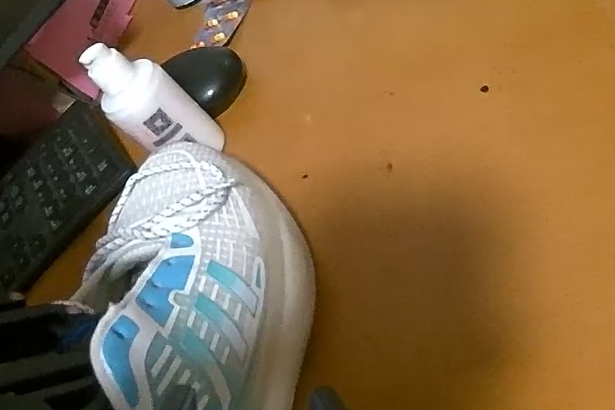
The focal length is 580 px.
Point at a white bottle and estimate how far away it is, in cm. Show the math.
Position in the image: (143, 100)
Edge pixels: (123, 130), (173, 80)
Span in the image = sqrt((173 - 123)^2 + (130 - 80)^2) = 71 px
Actual span: about 4.2 cm
Distance from the camera = focal length * actual span / span in the image = 580 * 4.2 / 71 = 34.3 cm
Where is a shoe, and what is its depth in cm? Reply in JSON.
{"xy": [199, 275], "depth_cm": 23.3}
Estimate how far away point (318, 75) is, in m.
0.361
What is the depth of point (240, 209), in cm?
27.0
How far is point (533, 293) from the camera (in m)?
0.221
